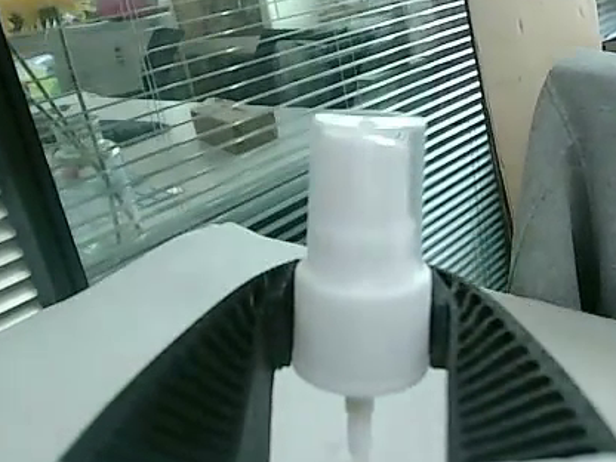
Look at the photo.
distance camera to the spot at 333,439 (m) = 0.467
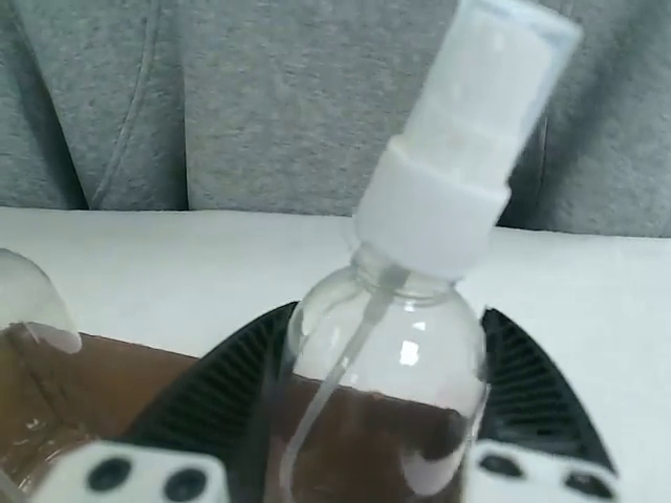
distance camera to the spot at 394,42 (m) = 0.266
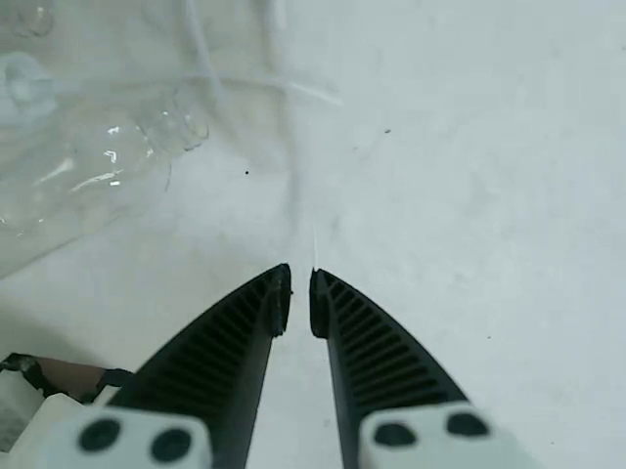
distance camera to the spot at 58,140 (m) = 0.171
